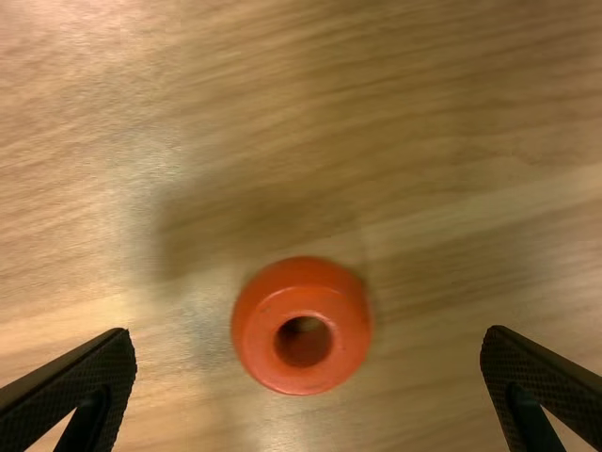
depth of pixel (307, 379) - 11 cm.
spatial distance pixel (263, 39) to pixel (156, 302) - 9 cm.
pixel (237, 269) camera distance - 12 cm.
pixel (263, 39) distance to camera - 10 cm.
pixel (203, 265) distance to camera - 12 cm.
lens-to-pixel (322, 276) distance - 11 cm.
